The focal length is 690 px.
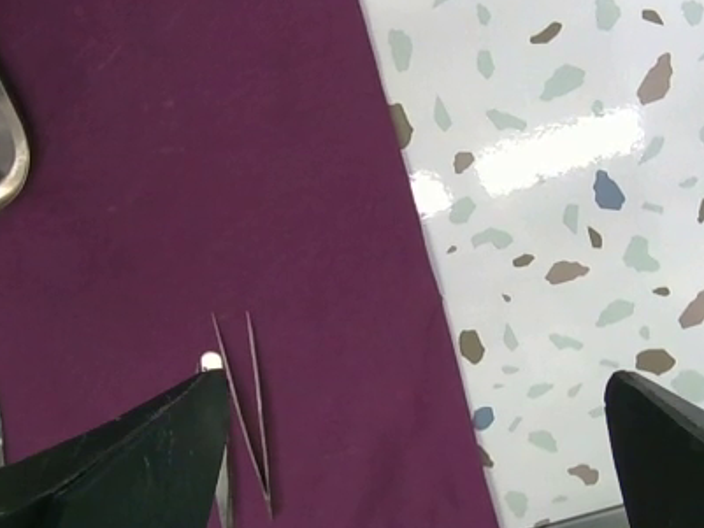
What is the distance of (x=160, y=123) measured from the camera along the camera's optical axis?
319 millimetres

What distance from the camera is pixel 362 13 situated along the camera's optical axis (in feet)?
0.974

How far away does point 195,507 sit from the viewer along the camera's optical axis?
0.129 metres

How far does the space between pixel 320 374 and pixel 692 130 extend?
0.217 meters

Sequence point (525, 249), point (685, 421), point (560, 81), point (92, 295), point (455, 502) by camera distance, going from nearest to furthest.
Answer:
point (685, 421)
point (560, 81)
point (525, 249)
point (92, 295)
point (455, 502)

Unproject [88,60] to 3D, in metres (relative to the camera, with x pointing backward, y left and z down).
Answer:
(-0.311, 0.111, -0.086)

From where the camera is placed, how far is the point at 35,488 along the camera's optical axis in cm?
8.7

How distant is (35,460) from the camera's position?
3.87 inches

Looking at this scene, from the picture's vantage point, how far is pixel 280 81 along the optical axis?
309 mm

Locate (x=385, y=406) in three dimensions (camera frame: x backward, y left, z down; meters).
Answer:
(-0.367, -0.018, 0.076)

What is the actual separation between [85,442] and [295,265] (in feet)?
0.778

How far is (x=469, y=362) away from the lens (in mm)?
357

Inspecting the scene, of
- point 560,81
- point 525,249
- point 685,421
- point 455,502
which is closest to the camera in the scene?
point 685,421

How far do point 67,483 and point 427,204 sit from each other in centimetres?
25.5

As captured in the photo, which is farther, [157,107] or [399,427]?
[399,427]

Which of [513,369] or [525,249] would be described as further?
[513,369]

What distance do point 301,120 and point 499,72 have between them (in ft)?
0.294

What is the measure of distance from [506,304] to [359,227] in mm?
84

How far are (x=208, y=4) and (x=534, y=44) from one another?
0.454 feet

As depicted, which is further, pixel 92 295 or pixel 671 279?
pixel 92 295

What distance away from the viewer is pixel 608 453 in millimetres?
373

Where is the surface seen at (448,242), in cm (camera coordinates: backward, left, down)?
(-33.3, -4.7, -1.0)

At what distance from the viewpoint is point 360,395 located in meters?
0.365
